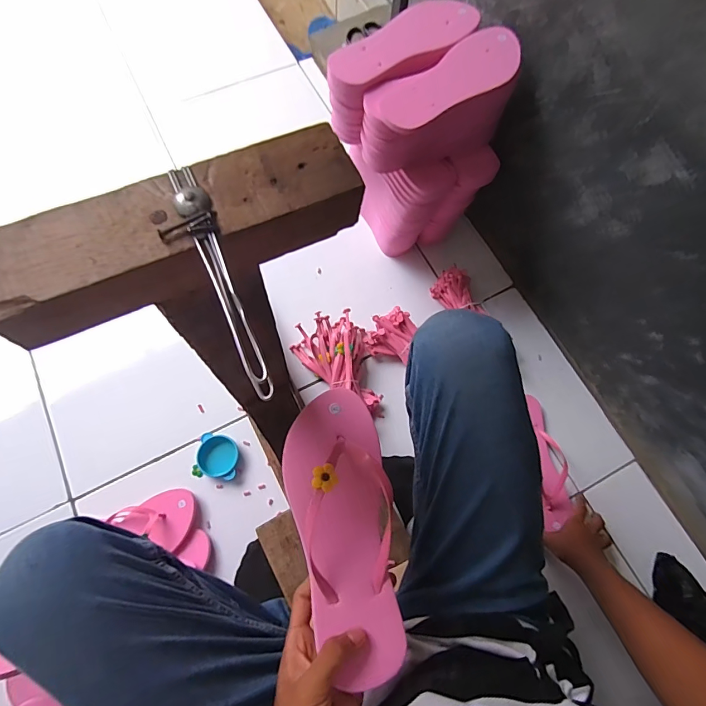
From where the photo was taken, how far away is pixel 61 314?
0.224 metres

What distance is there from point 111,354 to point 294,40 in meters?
1.084

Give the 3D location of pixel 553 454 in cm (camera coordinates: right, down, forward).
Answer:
(35.9, 18.2, 73.5)

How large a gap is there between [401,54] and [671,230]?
441mm

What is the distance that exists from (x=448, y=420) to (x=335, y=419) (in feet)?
0.371

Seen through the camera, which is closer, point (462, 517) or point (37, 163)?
point (462, 517)

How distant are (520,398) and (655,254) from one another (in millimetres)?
336

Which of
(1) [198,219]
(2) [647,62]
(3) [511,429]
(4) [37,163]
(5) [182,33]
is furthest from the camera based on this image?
(5) [182,33]

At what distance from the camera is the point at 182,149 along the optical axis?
0.951 metres

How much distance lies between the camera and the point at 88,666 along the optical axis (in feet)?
1.048

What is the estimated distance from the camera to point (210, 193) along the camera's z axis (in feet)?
0.774

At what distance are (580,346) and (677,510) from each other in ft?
1.053

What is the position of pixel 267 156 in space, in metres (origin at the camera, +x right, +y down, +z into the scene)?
(-0.051, -0.118, 0.246)

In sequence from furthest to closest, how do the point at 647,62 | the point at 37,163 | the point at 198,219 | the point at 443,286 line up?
the point at 37,163 > the point at 443,286 > the point at 647,62 > the point at 198,219

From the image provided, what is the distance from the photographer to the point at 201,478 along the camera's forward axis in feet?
2.347

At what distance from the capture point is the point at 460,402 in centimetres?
40.2

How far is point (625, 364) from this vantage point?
2.263ft

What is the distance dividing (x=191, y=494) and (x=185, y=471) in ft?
0.152

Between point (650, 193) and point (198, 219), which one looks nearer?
point (198, 219)

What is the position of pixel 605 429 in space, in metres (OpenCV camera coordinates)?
(0.475, 0.144, 0.772)

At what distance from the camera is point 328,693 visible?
0.307m

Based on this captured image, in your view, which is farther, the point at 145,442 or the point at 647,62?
the point at 145,442

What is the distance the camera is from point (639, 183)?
1.795 feet
